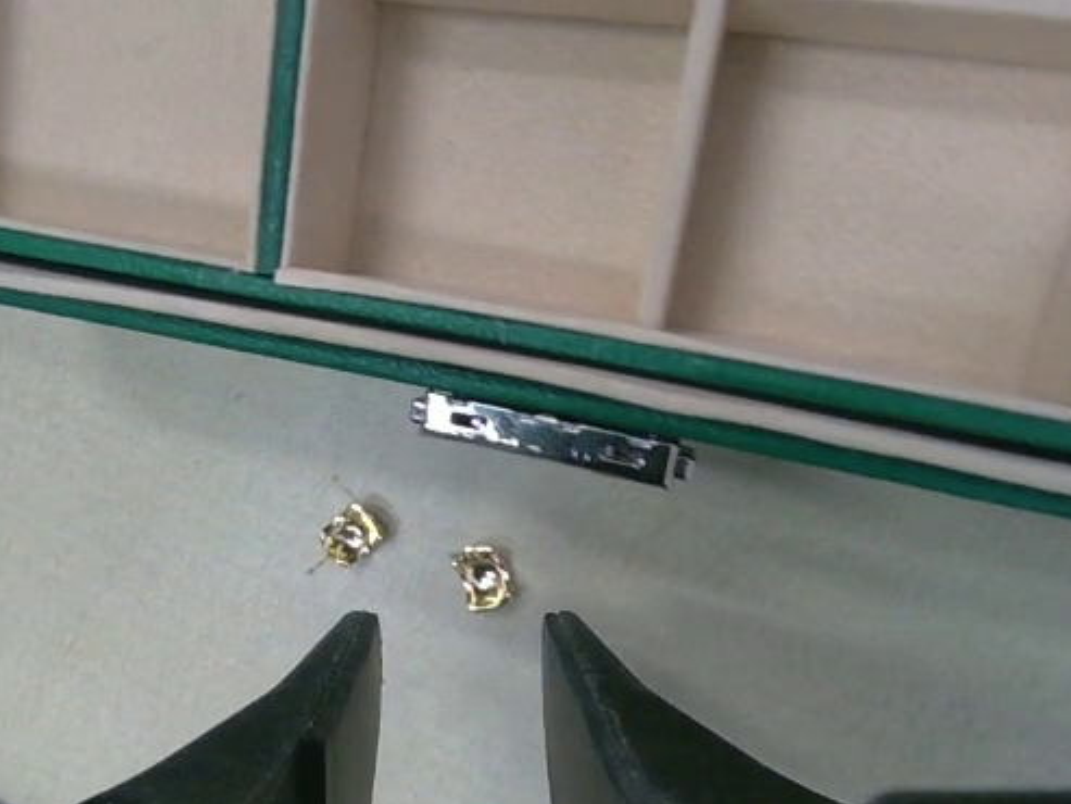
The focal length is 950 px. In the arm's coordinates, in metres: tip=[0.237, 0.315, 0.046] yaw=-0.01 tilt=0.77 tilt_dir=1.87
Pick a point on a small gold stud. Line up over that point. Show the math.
Small gold stud: at (481, 563)
Spot straight below the gripper: (510, 584)
Error right in the picture ≈ -0.005 m
Error up in the picture ≈ 0.004 m
Picture right, in the arm's axes = (cos(yaw), sin(yaw)) = (cos(-0.01), sin(-0.01)) = (1.000, -0.010)
Picture up, in the arm's axes = (-sin(yaw), cos(yaw)) = (0.010, 1.000)
Move = error right × picture right + error up × picture up = -0.005 × (1.000, -0.010) + 0.004 × (0.010, 1.000) = (-0.005, 0.004) m
Target = tip + move = (0.237, 0.315) + (-0.005, 0.004) = (0.232, 0.319) m
Distance to move = √((-0.005)² + 0.004²) = 0.006 m
Lined up before moving (within 0.02 m)? 0.006 < 0.02, so yes
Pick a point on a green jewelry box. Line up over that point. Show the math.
Green jewelry box: at (928, 242)
Spot straight below the gripper: (510, 584)
Error right in the picture ≈ 0.063 m
Error up in the picture ≈ 0.057 m
Picture right, in the arm's axes = (cos(yaw), sin(yaw)) = (cos(-0.01), sin(-0.01)) = (1.000, -0.010)
Picture up, in the arm's axes = (-sin(yaw), cos(yaw)) = (0.010, 1.000)
Move = error right × picture right + error up × picture up = 0.063 × (1.000, -0.010) + 0.057 × (0.010, 1.000) = (0.064, 0.056) m
Target = tip + move = (0.237, 0.315) + (0.064, 0.056) = (0.301, 0.371) m
Distance to move = √(0.064² + 0.056²) = 0.085 m
Lined up before moving (within 0.02 m)? 0.085 ≥ 0.02, so no
